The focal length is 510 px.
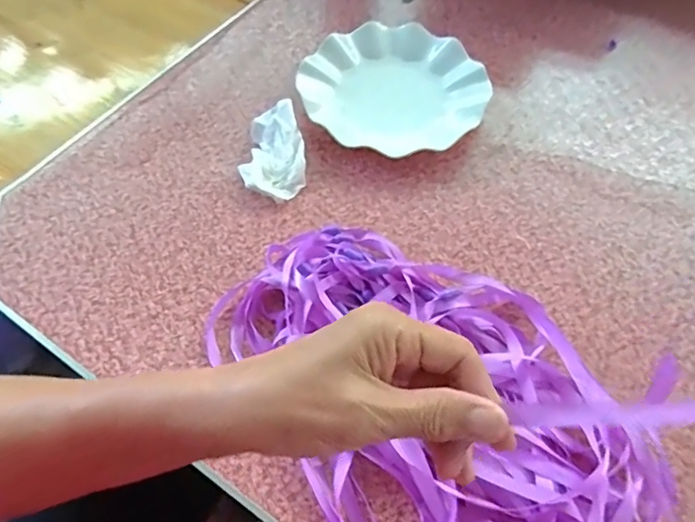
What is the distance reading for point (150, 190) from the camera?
0.466 metres

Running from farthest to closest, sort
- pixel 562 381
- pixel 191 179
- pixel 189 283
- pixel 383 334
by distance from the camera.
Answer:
pixel 191 179 > pixel 189 283 > pixel 562 381 > pixel 383 334

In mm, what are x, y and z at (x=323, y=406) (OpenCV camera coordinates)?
(-10, 62, 218)

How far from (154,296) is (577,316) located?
342 millimetres

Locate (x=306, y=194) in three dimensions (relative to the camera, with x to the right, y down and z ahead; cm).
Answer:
(-3.7, -6.1, 46.6)

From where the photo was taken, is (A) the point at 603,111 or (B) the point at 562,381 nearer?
(B) the point at 562,381

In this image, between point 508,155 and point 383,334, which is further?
point 508,155

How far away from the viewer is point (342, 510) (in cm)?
33.8

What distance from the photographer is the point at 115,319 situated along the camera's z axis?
15.85 inches

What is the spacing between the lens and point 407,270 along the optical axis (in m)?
0.401

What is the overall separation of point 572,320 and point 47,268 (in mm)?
432

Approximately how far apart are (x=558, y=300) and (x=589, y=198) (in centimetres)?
11.7

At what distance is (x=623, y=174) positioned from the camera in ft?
1.587

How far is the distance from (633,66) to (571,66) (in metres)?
0.068

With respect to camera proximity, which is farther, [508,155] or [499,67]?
[499,67]

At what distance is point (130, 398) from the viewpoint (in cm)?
24.8

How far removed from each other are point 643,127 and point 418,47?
245 millimetres

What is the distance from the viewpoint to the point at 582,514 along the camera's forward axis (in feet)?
1.007

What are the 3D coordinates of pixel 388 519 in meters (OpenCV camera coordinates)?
(0.027, 0.168, 0.333)

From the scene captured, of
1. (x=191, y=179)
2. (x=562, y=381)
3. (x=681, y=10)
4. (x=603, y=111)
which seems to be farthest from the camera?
(x=681, y=10)

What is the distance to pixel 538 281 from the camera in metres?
0.427

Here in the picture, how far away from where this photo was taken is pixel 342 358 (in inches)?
8.93

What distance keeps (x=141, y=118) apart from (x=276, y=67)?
0.496ft
